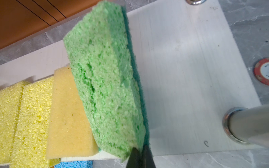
How far back from the lens is the green sponge near x=105, y=79 in inches? Format: JSON
=> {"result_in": 3.4}
How far back from the lens is point x=214, y=87 in inches? Format: JSON
=> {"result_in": 4.6}
How far back from the lens is point x=123, y=43 in inches? Format: JSON
=> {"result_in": 3.0}
How far back from the lens is point x=53, y=89 in inches? Format: JSON
=> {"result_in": 6.8}
How far back from the lens is point x=15, y=52 in inches? Format: JSON
=> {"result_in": 16.3}
